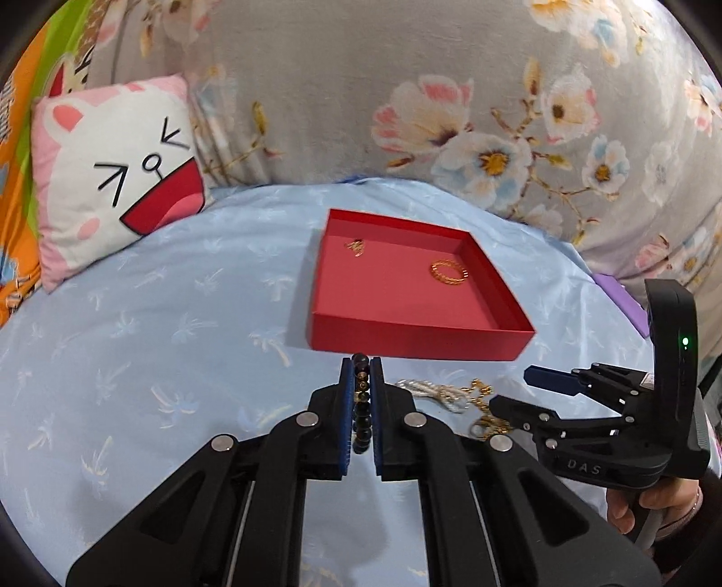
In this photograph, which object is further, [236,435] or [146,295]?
[146,295]

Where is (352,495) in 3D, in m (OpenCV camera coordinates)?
(-0.006, 0.142, 0.157)

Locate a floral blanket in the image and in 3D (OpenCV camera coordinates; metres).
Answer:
(497,136), at (0.266, -0.308, 0.434)

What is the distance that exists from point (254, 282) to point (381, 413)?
11.16 inches

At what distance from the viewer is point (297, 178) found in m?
0.529

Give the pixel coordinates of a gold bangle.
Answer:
[448,272]

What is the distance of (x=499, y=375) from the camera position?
0.270 m

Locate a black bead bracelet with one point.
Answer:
(362, 407)

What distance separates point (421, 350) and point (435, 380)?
33 mm

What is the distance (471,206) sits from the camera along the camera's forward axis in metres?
0.533

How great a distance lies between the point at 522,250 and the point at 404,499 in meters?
0.500

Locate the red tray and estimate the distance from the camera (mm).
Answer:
(420, 343), 259 mm

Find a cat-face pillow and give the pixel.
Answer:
[118,181]

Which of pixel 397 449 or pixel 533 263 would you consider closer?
pixel 397 449

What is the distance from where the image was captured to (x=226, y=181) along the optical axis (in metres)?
0.522

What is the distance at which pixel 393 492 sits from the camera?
16.3 cm

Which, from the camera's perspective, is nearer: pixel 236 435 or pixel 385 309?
pixel 236 435

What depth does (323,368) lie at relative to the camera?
245mm

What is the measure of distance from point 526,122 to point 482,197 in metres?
0.203

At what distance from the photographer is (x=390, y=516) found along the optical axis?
14.7 centimetres

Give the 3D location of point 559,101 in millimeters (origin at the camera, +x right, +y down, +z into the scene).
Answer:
(394, -382, 344)

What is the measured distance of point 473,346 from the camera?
26.8 centimetres
